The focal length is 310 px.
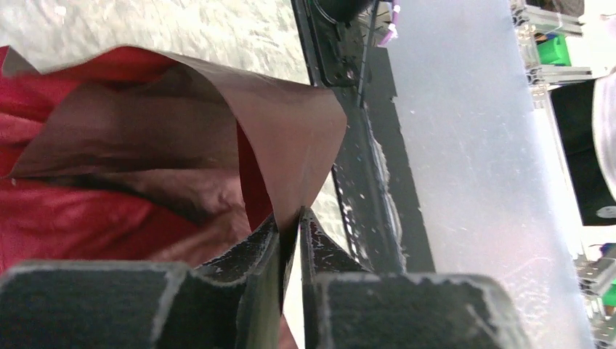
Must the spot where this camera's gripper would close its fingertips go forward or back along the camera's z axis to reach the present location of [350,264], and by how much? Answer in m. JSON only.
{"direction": "back", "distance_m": 0.067}

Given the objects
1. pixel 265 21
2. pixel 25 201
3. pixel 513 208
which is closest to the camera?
pixel 25 201

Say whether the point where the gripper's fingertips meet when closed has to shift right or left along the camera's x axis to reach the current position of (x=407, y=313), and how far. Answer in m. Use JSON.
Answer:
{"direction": "right", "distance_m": 0.016}

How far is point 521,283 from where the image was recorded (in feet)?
1.63

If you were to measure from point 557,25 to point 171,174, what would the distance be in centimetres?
83.0

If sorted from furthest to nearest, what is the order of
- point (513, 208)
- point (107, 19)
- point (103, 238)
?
point (513, 208) > point (107, 19) > point (103, 238)

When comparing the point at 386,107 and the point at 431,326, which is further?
the point at 386,107

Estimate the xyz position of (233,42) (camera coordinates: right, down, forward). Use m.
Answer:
(-0.072, -0.131, 0.306)

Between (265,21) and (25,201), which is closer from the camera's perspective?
(25,201)

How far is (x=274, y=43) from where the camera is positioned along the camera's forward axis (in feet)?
1.08

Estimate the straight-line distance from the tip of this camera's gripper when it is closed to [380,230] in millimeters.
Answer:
238

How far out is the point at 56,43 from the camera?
233 mm

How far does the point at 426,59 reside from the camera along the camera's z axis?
0.45 m

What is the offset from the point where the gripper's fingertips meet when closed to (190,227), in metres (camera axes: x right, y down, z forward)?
(-0.087, 0.024, 0.101)

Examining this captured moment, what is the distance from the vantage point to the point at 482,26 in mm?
546

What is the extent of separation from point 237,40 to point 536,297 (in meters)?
0.60

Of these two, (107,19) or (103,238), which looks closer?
(103,238)

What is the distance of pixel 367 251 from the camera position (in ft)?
1.16

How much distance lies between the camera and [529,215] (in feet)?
1.77

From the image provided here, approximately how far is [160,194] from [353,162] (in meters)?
0.20

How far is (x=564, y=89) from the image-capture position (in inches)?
30.41

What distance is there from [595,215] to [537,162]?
41.1cm

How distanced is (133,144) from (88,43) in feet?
0.30

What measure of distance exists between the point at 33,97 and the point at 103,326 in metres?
0.25

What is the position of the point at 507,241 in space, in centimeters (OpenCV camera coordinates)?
(31.7, 10.2, 49.2)

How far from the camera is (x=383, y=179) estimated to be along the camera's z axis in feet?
1.23

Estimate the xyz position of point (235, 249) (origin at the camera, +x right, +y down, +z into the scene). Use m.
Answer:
(-0.021, 0.021, 0.092)
